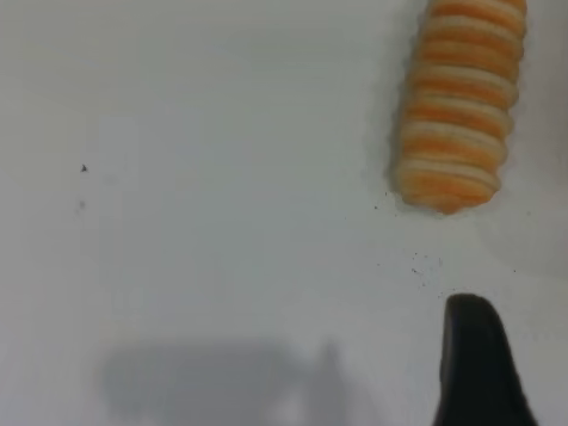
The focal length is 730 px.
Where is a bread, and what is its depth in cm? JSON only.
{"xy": [460, 106], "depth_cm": 40.4}
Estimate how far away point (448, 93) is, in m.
0.409
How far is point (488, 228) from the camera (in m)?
0.432
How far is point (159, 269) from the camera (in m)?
0.402
